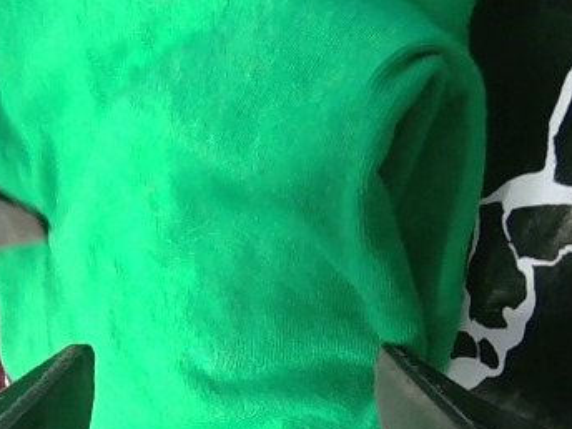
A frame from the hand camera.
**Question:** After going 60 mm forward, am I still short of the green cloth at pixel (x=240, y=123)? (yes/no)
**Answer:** no

